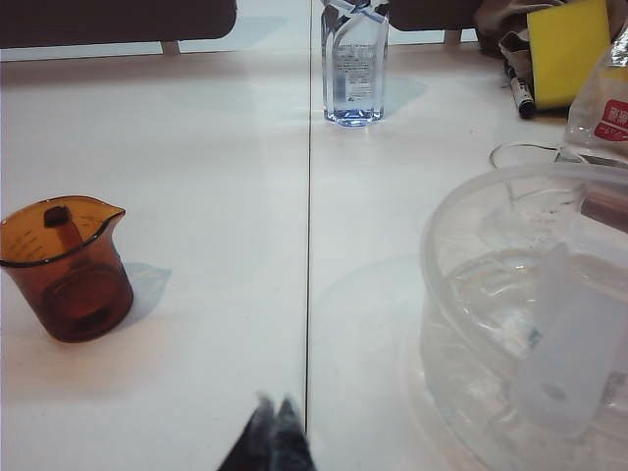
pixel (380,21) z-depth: 391 millimetres
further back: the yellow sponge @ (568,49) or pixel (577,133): the yellow sponge @ (568,49)
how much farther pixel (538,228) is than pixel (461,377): 48 millimetres
